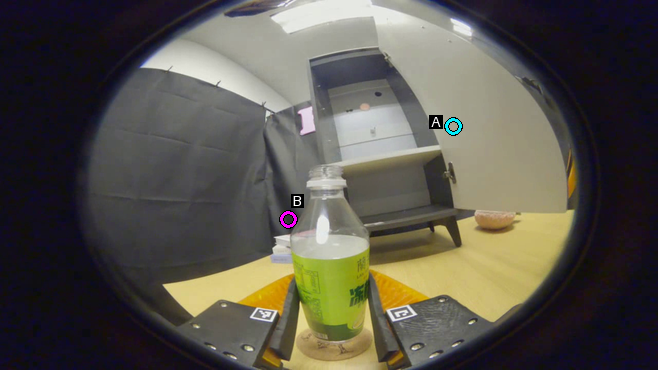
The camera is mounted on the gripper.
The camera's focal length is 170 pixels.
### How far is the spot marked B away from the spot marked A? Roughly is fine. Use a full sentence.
distance from the spot marked B to the spot marked A is roughly 45 inches

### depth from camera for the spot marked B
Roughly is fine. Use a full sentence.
The range from the camera to the spot marked B is 45 inches.

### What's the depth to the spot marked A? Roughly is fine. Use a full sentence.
Looking through the camera, the spot marked A is about 11 inches away.

